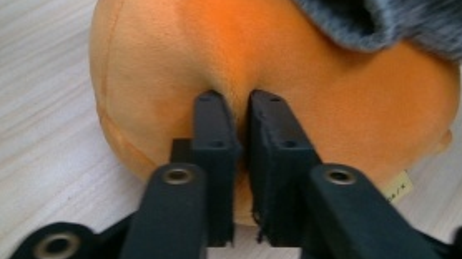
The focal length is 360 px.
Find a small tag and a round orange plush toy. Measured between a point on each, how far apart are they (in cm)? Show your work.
Small tag: pixel (398, 190), depth ≈ 16.5 cm
Round orange plush toy: pixel (201, 29), depth ≈ 9.0 cm
Offset across the image ≈ 10.7 cm
Depth offset = 16.5 − 9.0 = 7.5 cm
Total distance = √(offset across the image² + depth offset²) = √(10.7² + 7.5²) = 13.1 cm
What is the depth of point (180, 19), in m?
0.09
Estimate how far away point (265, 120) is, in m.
0.08
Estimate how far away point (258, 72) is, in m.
0.10
